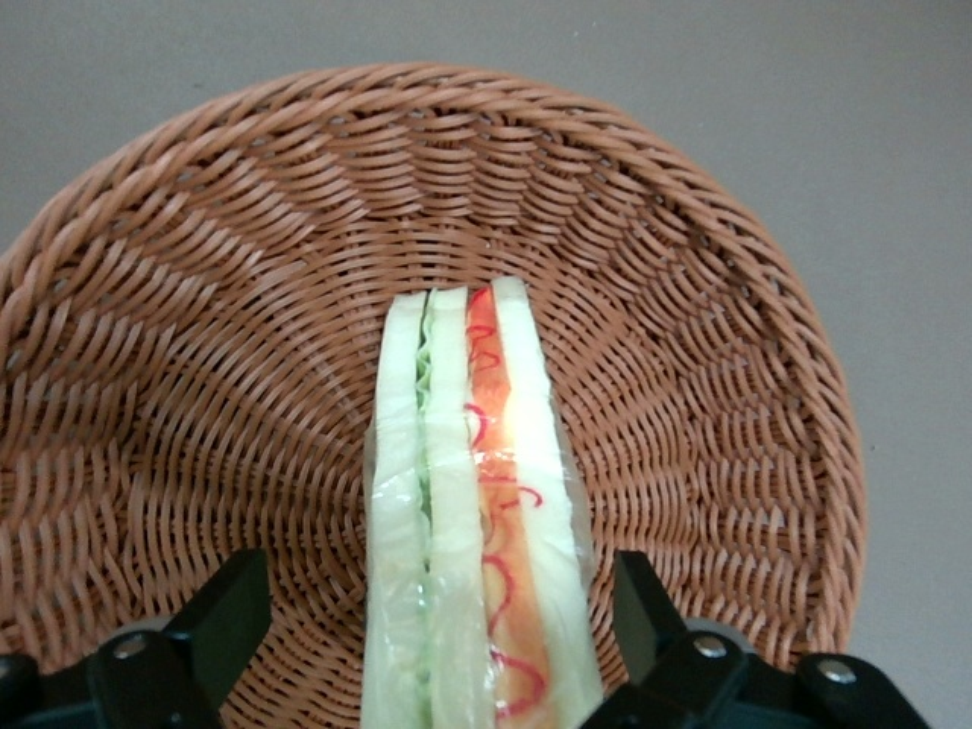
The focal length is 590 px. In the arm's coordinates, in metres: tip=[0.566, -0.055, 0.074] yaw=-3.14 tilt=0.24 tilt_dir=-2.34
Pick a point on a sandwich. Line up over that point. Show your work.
Sandwich: pixel (471, 501)
Going straight down, the gripper lands at: (446, 561)
Offset right in the image: about 0.004 m
Offset up in the image: about 0.020 m
Image right, in the arm's axes = (cos(yaw), sin(yaw)) = (cos(-3.14), sin(-3.14)) = (-1.000, -0.002)
Image up, in the arm's axes = (-sin(yaw), cos(yaw)) = (0.002, -1.000)
Move = offset right * image right + offset up * image up = 0.004 * (-1.000, -0.002) + 0.020 * (0.002, -1.000) = (-0.004, -0.020) m
New position = tip + move = (0.566, -0.055) + (-0.004, -0.020) = (0.562, -0.075) m
Distance to move = sqrt((-0.004)^2 + (-0.020)^2) = 0.02040 m
Lined up already (within 0.02 m)? 0.02040 >= 0.02, so no
